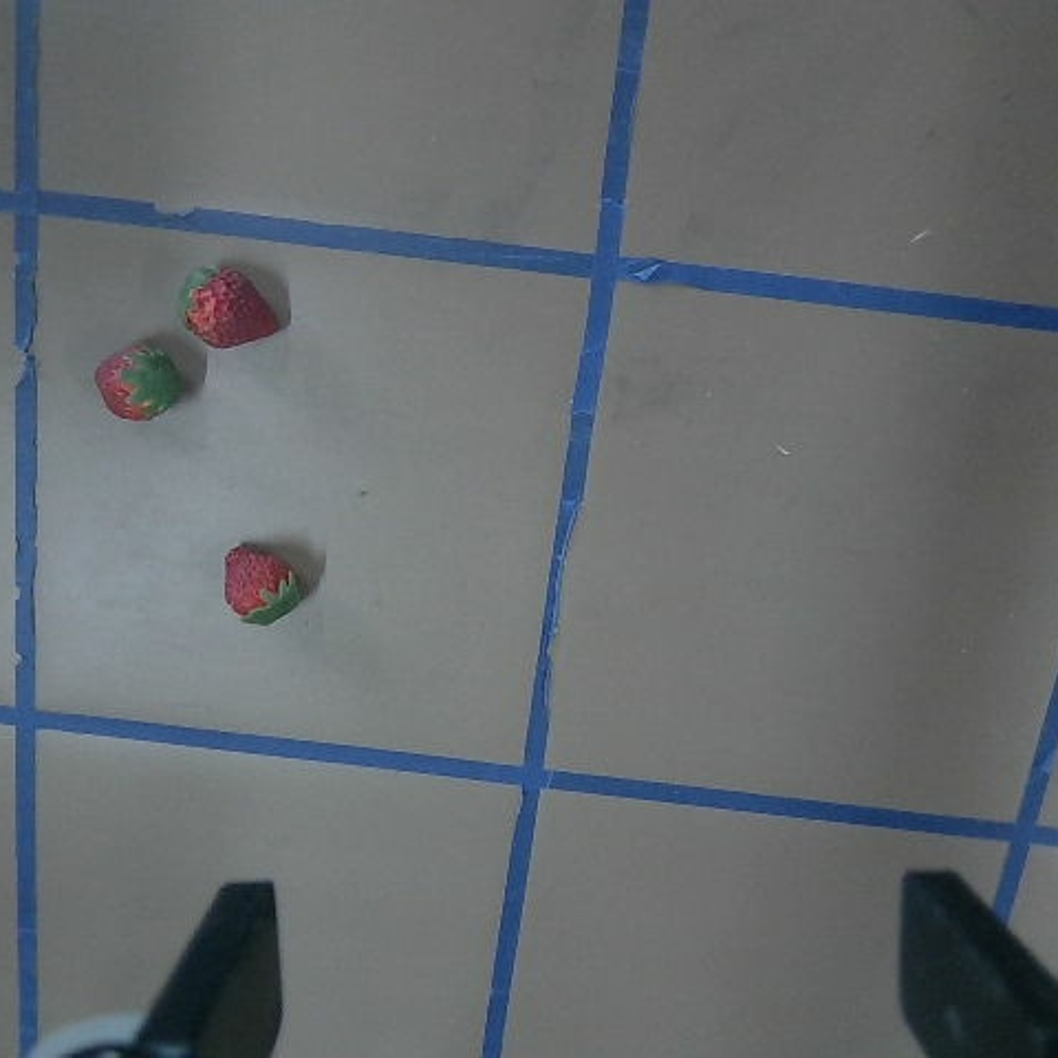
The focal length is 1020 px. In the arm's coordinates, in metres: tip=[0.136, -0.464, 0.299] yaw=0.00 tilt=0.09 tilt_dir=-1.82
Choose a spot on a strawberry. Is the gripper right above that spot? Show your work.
Strawberry: pixel (225, 309)
Where the gripper would land: (554, 532)
Gap right in the image ~ -0.130 m
Gap up in the image ~ 0.100 m
Image right, in the arm's axes = (cos(yaw), sin(yaw)) = (cos(0.00), sin(0.00)) = (1.000, 0.000)
Image up, in the arm's axes = (-sin(yaw), cos(yaw)) = (0.000, 1.000)
Move = gap right * image right + gap up * image up = -0.130 * (1.000, 0.000) + 0.100 * (0.000, 1.000) = (-0.130, 0.100) m
Target = tip + move = (0.136, -0.464) + (-0.130, 0.100) = (0.006, -0.364) m
Length of the move = sqrt((-0.130)**2 + 0.100**2) = 0.164 m
Lined up (within 0.02 m)? 0.164 >= 0.02, so no
